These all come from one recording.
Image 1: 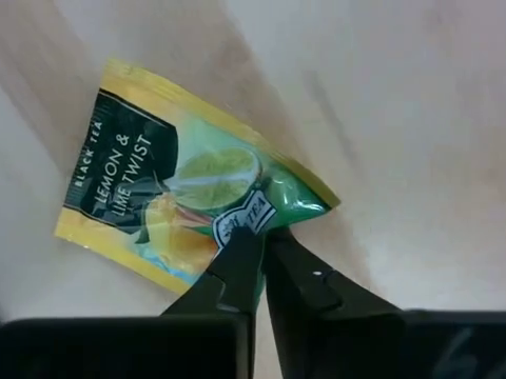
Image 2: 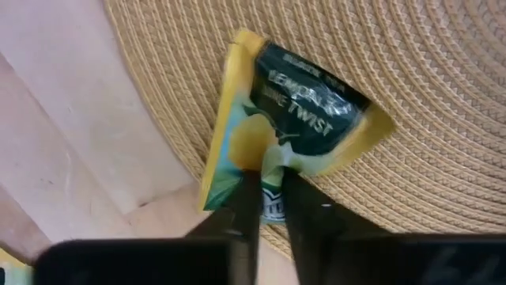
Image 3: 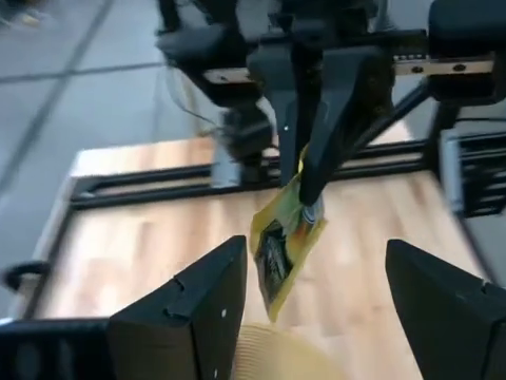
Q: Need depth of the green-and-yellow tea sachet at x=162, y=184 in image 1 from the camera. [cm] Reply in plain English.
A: The green-and-yellow tea sachet at x=162, y=184 in image 1 sits about 9.9 cm away.
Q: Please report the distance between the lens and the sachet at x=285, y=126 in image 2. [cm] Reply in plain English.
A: Around 8.2 cm.
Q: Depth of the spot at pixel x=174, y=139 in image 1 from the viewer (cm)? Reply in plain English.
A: Looks like 9.5 cm.
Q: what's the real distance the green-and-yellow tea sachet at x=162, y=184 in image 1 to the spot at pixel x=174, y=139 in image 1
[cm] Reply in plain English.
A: Somewhere around 1.4 cm.
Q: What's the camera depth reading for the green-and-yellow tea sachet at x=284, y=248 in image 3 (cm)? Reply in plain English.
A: That's 16.6 cm.
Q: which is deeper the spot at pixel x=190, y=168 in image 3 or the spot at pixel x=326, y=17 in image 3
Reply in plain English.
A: The spot at pixel x=190, y=168 in image 3 sits farther back.
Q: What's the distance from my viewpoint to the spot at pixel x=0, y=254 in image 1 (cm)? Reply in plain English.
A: That's 11.5 cm.
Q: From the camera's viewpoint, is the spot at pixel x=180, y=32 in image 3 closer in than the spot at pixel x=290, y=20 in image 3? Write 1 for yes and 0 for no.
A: 0
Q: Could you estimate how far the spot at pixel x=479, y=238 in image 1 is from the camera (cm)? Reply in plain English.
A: Maybe 10.0 cm.
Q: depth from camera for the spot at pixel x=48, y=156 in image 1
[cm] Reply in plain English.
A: About 10.4 cm from the camera.
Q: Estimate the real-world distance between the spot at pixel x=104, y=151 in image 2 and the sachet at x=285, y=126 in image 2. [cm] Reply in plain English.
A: Close to 6.8 cm.
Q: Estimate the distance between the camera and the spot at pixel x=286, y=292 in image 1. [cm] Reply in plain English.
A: About 8.1 cm.
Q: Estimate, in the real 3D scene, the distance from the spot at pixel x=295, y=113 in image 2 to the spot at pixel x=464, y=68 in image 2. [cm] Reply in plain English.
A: Roughly 5.6 cm.
